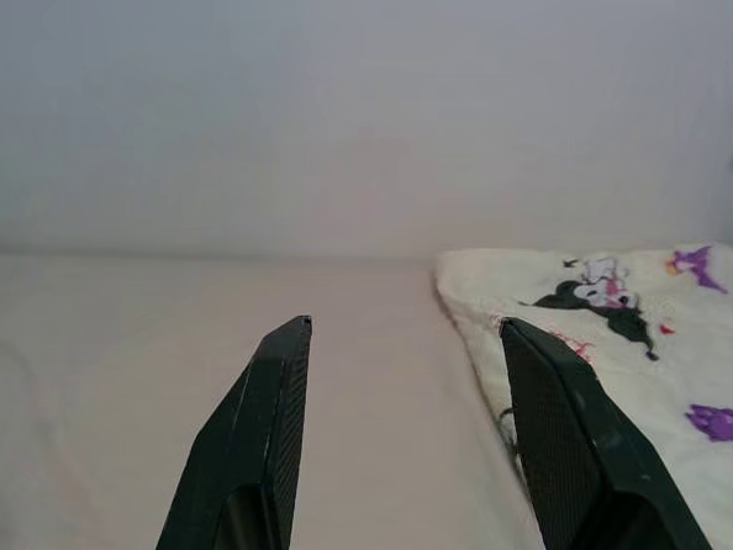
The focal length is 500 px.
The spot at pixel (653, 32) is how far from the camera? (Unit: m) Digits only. 0.846
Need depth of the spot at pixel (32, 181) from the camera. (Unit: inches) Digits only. 33.6
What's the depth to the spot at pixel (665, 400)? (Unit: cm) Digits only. 64.4
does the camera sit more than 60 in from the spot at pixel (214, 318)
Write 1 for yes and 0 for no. 0
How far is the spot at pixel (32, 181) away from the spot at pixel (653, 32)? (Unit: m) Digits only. 1.092
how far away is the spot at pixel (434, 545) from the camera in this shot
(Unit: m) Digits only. 0.499
